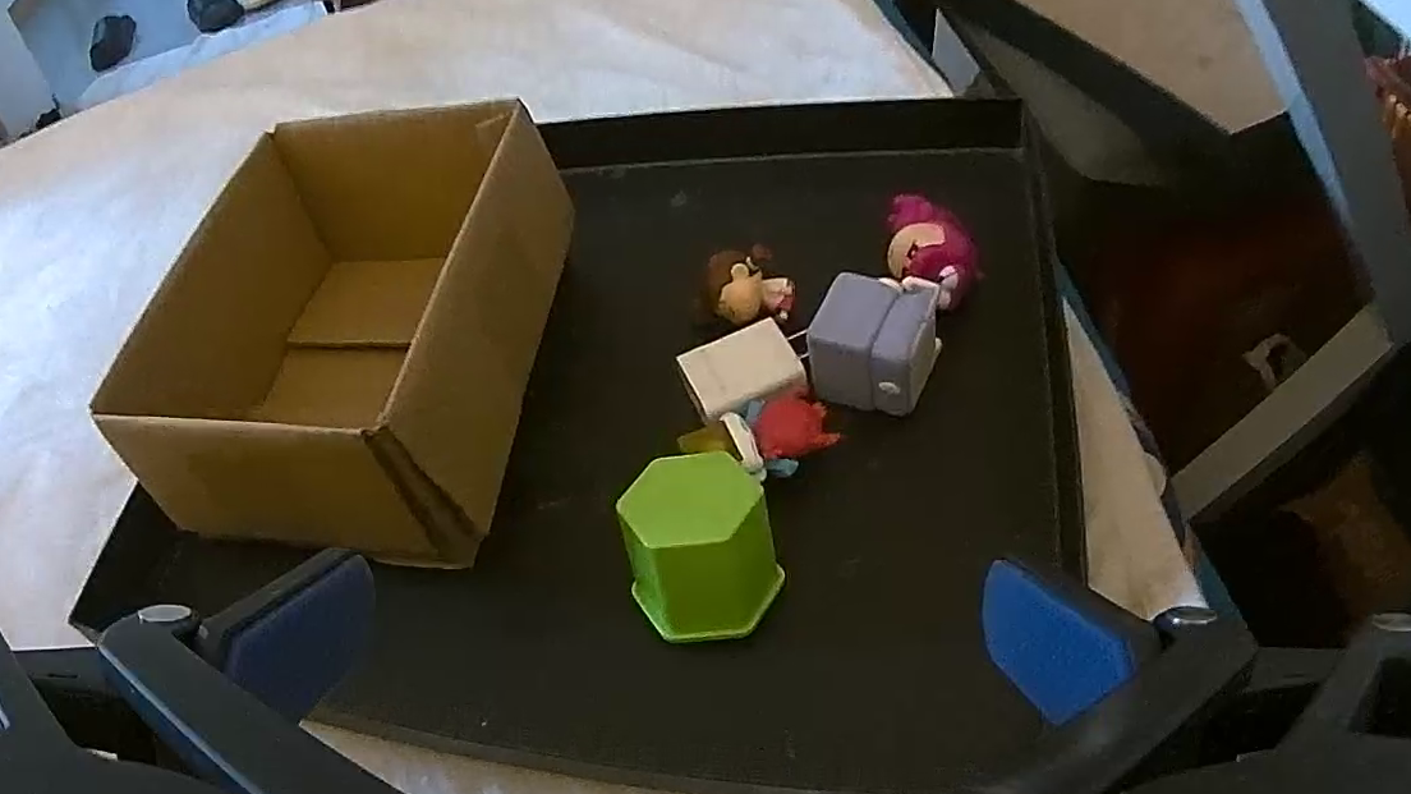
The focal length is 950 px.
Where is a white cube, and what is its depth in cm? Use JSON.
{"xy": [743, 367], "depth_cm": 40.2}
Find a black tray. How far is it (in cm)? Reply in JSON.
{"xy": [905, 711], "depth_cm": 30.7}
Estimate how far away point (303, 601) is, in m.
0.101
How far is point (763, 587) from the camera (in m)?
0.332
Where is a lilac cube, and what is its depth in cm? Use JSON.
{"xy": [873, 340], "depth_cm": 37.0}
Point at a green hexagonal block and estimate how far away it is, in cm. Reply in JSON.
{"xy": [697, 545], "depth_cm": 30.6}
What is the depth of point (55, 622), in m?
0.389
